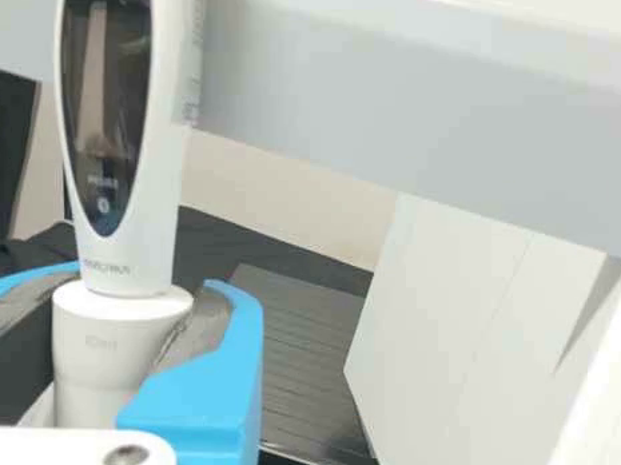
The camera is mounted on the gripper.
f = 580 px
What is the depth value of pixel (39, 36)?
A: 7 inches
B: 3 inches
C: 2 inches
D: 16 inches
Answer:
A
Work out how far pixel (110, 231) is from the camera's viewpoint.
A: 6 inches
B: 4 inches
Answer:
B
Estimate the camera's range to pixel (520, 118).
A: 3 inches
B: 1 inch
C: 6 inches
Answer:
C
